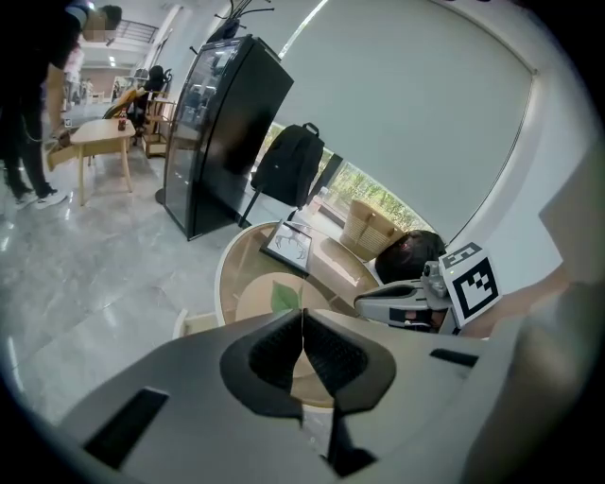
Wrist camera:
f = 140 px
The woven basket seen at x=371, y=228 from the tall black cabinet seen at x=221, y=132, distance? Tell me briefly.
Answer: About 883 mm, straight-line.
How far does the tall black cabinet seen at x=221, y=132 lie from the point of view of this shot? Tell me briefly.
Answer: Roughly 499 mm.
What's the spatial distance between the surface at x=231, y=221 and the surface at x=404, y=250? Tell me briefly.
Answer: It comes to 1169 mm.
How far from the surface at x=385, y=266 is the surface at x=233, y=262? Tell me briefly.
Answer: Roughly 767 mm in a straight line.
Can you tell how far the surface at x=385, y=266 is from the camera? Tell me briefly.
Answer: Maybe 740 mm.
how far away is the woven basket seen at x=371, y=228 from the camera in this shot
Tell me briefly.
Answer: That's 746 mm.
